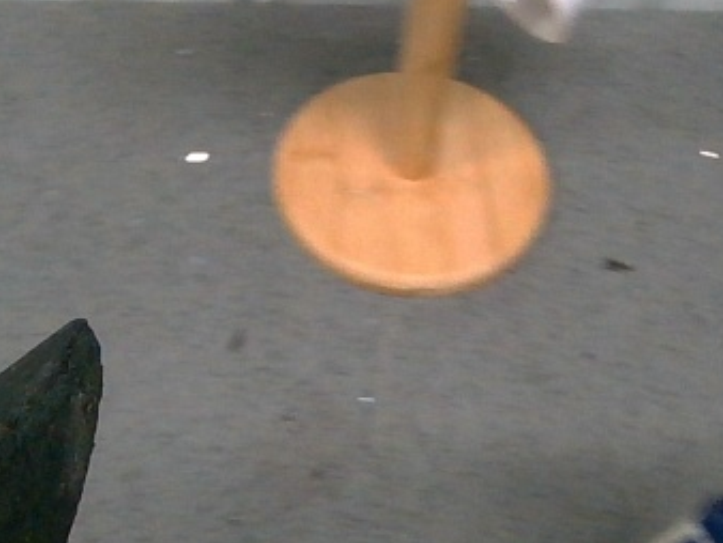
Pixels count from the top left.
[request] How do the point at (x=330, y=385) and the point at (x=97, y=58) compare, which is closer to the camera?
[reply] the point at (x=330, y=385)
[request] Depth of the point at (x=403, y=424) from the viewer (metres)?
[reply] 0.335 meters
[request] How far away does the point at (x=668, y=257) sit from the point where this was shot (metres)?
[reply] 0.390 meters
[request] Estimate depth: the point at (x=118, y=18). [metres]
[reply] 0.464 meters
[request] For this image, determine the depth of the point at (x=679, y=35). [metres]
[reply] 0.482 meters
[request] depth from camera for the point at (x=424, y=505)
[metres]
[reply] 0.318 meters
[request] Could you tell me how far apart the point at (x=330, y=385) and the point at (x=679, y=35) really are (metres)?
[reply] 0.301 meters
